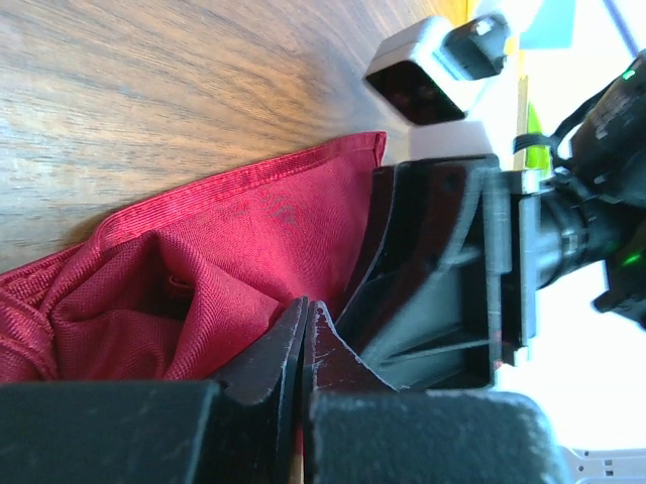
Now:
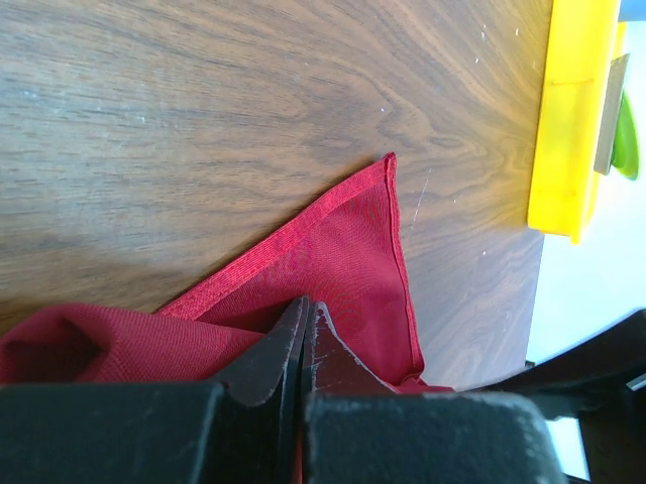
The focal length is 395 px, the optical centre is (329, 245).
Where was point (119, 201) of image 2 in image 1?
[172, 74]
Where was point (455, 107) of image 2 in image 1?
hidden
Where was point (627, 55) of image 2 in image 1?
[527, 75]
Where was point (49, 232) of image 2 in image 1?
[123, 80]
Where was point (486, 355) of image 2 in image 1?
hidden
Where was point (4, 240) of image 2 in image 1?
[92, 74]
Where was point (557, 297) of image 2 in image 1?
hidden
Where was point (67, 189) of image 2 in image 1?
[136, 48]
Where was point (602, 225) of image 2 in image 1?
hidden
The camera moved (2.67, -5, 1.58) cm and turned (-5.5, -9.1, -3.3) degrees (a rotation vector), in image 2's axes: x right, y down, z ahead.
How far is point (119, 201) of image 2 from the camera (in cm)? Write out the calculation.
Match in image 1: (172, 74)
Lens distortion: small
Corrected for the turn = (172, 74) rotated by (5.5, 9.1, 3.3) degrees = (246, 29)
Parallax in y = 29 - 201 = -172 px
Pixels from centre = 29 - 245 = -216 px
Depth = (focal length * move down - pixels from centre * move ahead) / parallax = (395 * (-5) - (-216) * 1.58) / (-172) = (-1975 - (-341.28)) / (-172) = -1633.72 / (-172) = 9.5 cm
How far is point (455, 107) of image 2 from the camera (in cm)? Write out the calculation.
Match in image 1: hidden, so can't triangulate
Depth by eye ~ 25.3 cm
